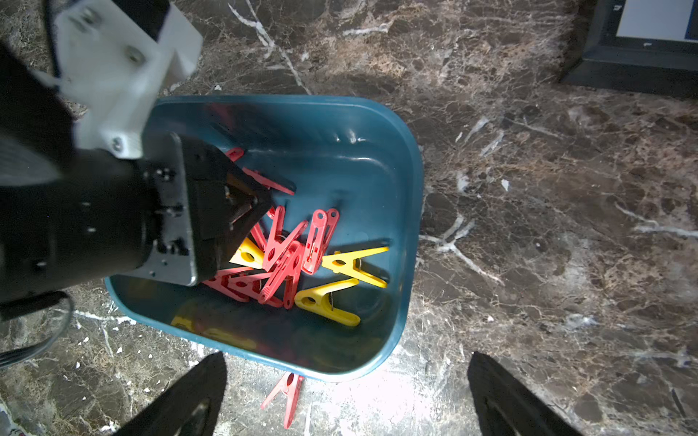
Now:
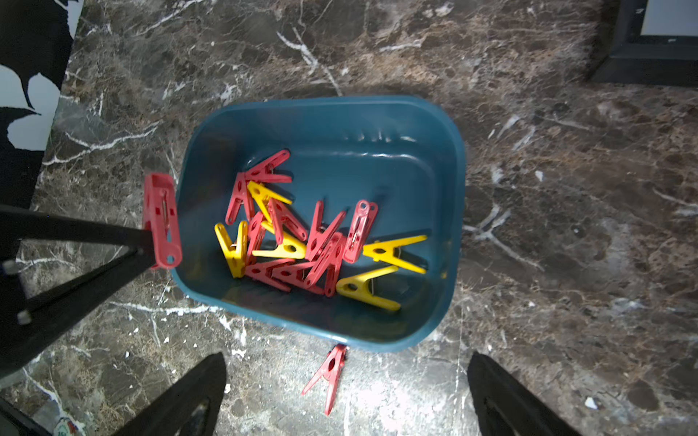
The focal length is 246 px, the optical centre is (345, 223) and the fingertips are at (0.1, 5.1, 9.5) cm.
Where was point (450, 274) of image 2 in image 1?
[405, 287]
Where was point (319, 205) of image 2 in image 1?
[278, 212]
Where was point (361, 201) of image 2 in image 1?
[318, 211]
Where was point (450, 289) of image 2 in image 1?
[406, 303]
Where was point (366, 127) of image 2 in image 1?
[324, 128]
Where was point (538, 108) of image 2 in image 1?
[508, 110]
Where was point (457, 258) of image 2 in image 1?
[413, 271]
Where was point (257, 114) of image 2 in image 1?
[207, 108]
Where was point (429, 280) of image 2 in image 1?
[390, 294]
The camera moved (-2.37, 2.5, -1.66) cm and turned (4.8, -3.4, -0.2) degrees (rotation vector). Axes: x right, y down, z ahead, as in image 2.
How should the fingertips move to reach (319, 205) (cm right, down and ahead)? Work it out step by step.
Match in image 1: (278, 212)
Lens distortion: small
Corrected for the turn = (278, 212) rotated by (-4.8, 3.4, 0.2) degrees = (293, 232)
Parallax in y = 232 − 205 = 27 px
Pixels from centre = 232 − 223 = 9 px
Depth = (focal length × move down − pixels from centre × move ahead) / parallax = (246 × 2.5 − 9 × (-1.66)) / 27 = (615 − (-14.94)) / 27 = 629.94 / 27 = 23.3 cm
Right of the camera = (x − centre x) × depth / focal length = (319 − 345) × 23.3 / 246 = -2.5 cm
Down from the camera = (y − centre y) × depth / focal length = (205 − 223) × 23.3 / 246 = -1.7 cm
Offset = (right, down, depth) − fingertips = (-2.5, -1.7, 23.3) − (0.1, 5.1, 9.5) = (-2.6, -6.8, 13.8) cm
Between the fingers? no
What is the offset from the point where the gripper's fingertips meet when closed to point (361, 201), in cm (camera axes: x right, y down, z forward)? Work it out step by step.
Match in image 1: (318, 211)
Lens distortion: small
Corrected for the turn = (318, 211) rotated by (-4.8, 3.4, 0.2) degrees = (333, 232)
Parallax in y = 232 − 201 = 31 px
Pixels from centre = 232 − 223 = 9 px
Depth = (focal length × move down − pixels from centre × move ahead) / parallax = (246 × 2.5 − 9 × (-1.66)) / 31 = (615 − (-14.94)) / 31 = 629.94 / 31 = 20.3 cm
Right of the camera = (x − centre x) × depth / focal length = (361 − 345) × 20.3 / 246 = 1.3 cm
Down from the camera = (y − centre y) × depth / focal length = (201 − 223) × 20.3 / 246 = -1.8 cm
Offset = (right, down, depth) − fingertips = (1.3, -1.8, 20.3) − (0.1, 5.1, 9.5) = (1.2, -6.9, 10.8) cm
Between the fingers? no
